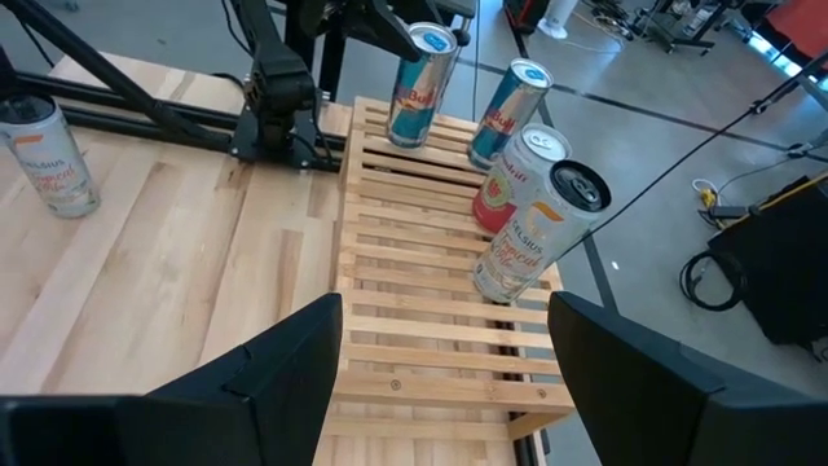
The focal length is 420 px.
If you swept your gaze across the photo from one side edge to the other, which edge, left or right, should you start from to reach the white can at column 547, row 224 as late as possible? left
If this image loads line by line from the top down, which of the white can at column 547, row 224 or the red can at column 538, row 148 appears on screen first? the red can
